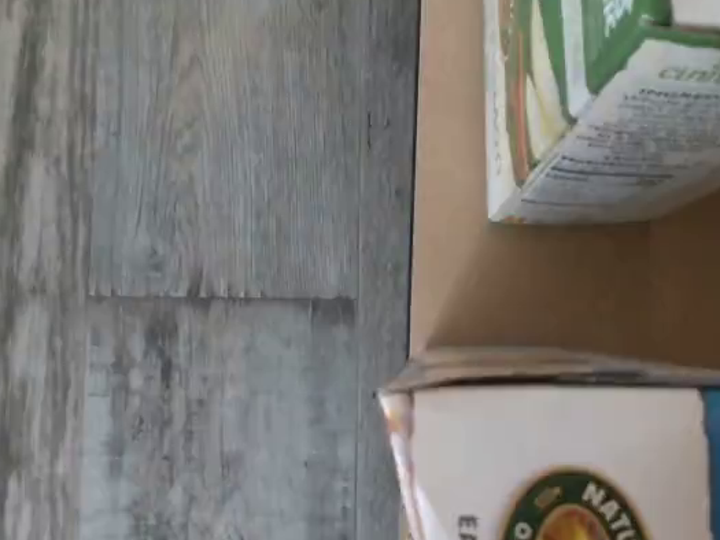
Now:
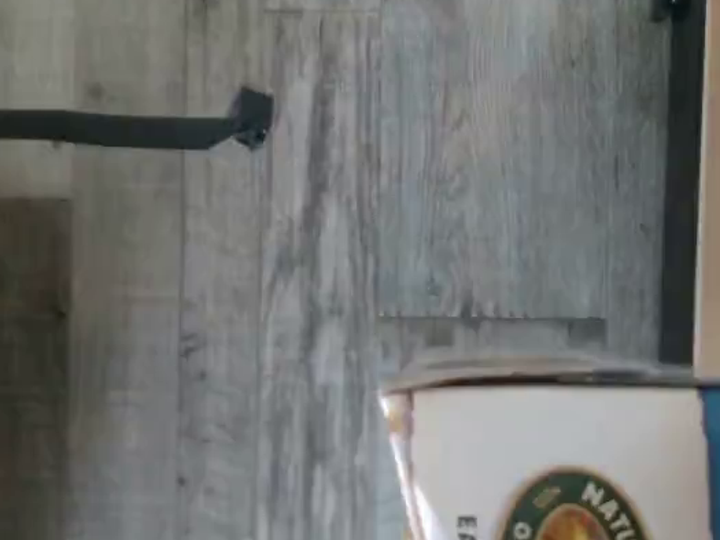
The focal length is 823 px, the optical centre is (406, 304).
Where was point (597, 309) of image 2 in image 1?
[346, 287]
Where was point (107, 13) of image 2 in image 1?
out of view
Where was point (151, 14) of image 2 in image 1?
out of view
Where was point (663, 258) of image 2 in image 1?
hidden
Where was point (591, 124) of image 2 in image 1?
[341, 74]
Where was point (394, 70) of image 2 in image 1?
[115, 10]
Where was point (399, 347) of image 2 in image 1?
[113, 332]
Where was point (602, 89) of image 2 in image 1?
[354, 35]
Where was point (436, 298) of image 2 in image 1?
[159, 274]
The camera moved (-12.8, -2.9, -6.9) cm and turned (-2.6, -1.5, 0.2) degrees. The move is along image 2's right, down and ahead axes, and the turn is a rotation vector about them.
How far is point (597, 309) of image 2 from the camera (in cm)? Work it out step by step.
Match in image 1: (346, 287)
Lens distortion: small
Corrected for the turn = (346, 287) rotated by (2.6, 1.5, -0.2) degrees = (367, 250)
Disparity in x = 367 − 597 = -230 px
Pixels from centre = 367 − 406 = -39 px
Depth = (focal length × move right − pixels from centre × move ahead) ÷ disparity = (823 × (-12.8) − (-39) × (-6.9)) ÷ (-230) = (-10534.4 − 269.1) ÷ (-230) = -10803.5 ÷ (-230) = 47.0 cm
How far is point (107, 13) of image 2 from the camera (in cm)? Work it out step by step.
Match in image 1: out of view, so can't triangulate
Estimated depth ≈ 49.6 cm
